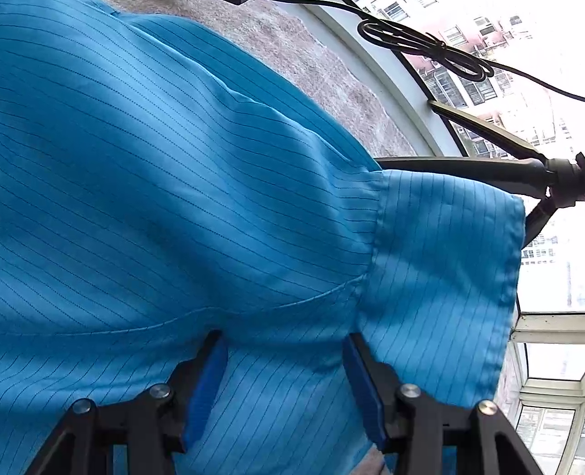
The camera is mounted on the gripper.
1. How far is the spot at (370,46) beyond the spot at (363,315) as seen from the camera? Tell me briefly.
10.8 cm behind.
2. How far is the spot at (353,472) beyond the spot at (510,241) as seen from the camera? Tell me briefly.
5.8 cm behind.
3. How far is the spot at (410,210) beyond the spot at (364,385) as seen from the camera? Tell me briefly.
3.3 cm behind.
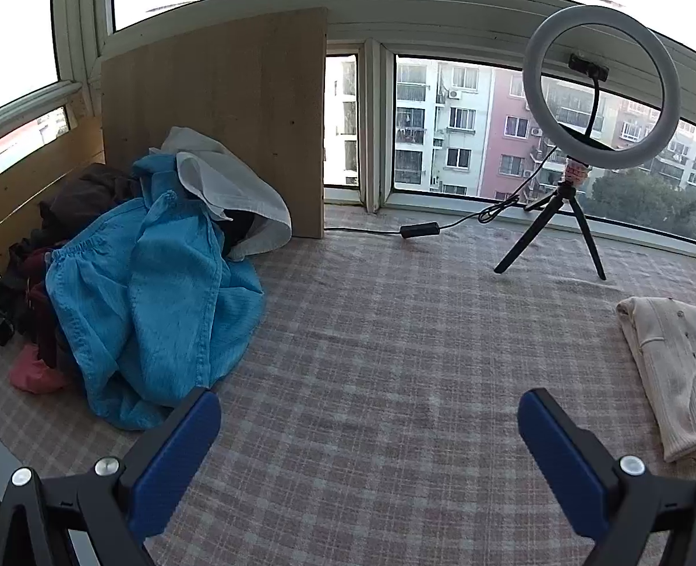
4. How far is the spot at (416,137) beyond the spot at (170,469) as seen from the camera? Tell me briefly.
53.0 cm behind.
5. How far is the spot at (322,153) beyond the spot at (459,334) as seen from the camera? Tell me briefly.
10.7 cm behind.
6. How far is the spot at (464,109) beyond the spot at (221,371) as seen from the camera? Tell me briefly.
17.2 cm behind.
